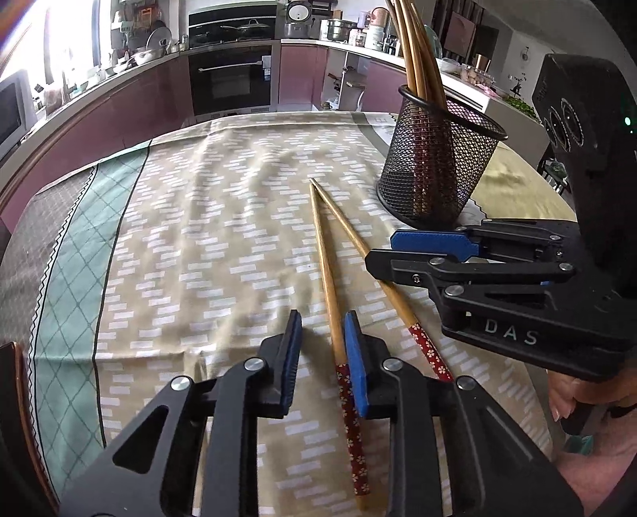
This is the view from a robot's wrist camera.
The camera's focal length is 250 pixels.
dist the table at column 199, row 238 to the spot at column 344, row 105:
179cm.
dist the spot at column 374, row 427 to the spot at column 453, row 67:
128cm.
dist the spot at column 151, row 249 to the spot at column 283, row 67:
235cm.
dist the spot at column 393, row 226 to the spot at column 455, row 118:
10cm.
